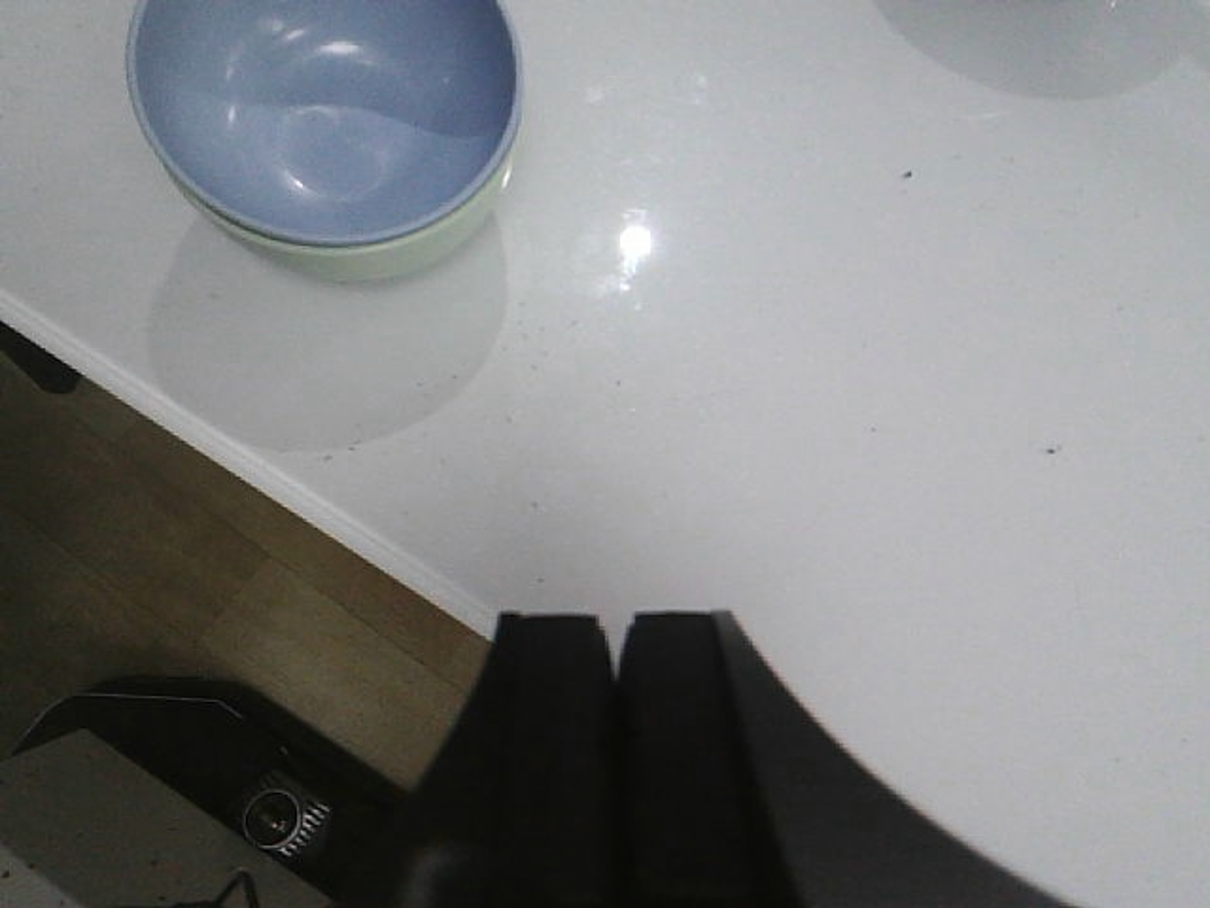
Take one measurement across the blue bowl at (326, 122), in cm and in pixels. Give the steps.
Actual span: about 12.7 cm
Edge pixels: (140, 122), (517, 122)
Apparent span = 517 - 140 = 377 px
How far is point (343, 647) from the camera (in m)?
1.066
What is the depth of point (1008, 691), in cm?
33.9
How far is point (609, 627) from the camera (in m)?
0.338
